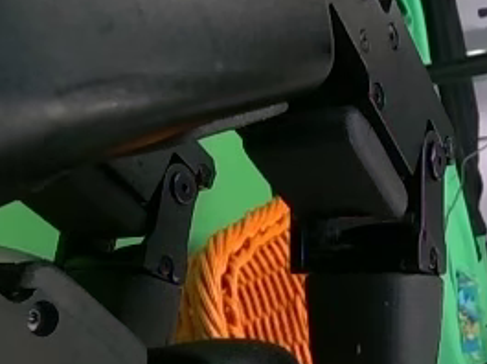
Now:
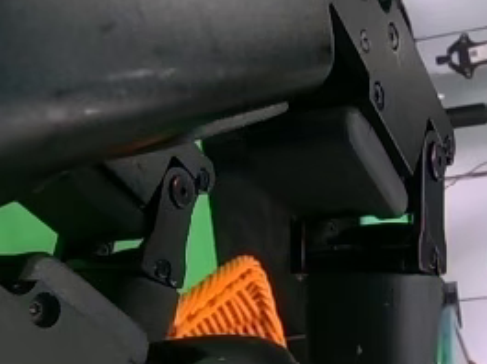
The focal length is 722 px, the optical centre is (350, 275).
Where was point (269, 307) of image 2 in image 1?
hidden
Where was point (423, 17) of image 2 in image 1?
out of view
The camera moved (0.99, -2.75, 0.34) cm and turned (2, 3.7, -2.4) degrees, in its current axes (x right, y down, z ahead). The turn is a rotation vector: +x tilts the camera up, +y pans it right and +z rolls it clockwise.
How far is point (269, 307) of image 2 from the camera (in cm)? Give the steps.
Same point in image 1: hidden, so can't triangulate
Depth ~ 42.7 cm
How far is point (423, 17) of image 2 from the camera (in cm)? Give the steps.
Same point in image 1: out of view, so can't triangulate
Depth ~ 184.2 cm
